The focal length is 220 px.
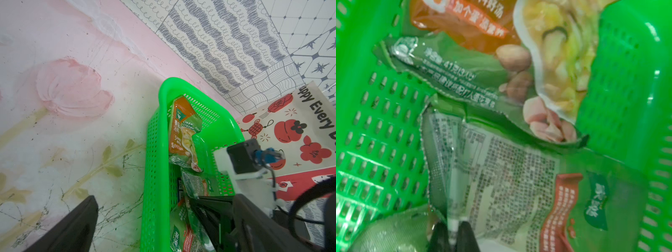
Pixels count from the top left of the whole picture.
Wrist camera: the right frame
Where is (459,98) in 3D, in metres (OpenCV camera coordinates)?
(-0.020, -0.011, 0.093)

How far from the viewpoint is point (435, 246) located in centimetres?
7.7

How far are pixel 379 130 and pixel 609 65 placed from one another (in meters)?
0.157

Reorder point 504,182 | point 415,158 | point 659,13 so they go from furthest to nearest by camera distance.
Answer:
point 659,13, point 415,158, point 504,182

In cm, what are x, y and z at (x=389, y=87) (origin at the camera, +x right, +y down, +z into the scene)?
(-6.7, -2.1, 11.4)

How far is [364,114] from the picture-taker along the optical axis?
108mm

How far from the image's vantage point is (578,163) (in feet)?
0.421

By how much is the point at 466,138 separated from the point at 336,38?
0.084 m

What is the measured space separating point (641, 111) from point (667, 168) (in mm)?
36

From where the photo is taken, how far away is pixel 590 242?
12.8 centimetres

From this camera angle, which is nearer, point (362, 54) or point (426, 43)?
point (426, 43)

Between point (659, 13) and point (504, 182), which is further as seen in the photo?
point (659, 13)

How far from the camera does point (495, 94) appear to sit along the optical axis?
0.101 metres

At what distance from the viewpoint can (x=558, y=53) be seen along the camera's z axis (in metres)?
0.112

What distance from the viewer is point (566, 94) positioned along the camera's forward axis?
12.0 cm

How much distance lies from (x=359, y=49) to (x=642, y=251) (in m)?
0.202

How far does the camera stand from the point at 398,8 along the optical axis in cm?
11.2

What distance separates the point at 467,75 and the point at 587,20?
0.230 ft

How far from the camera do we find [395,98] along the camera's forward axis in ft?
0.379

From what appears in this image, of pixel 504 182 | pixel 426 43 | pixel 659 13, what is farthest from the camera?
pixel 659 13

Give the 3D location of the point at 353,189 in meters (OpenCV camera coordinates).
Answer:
(-0.086, 0.035, 0.110)

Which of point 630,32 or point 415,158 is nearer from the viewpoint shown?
point 415,158

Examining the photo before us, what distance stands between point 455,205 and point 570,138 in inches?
2.69
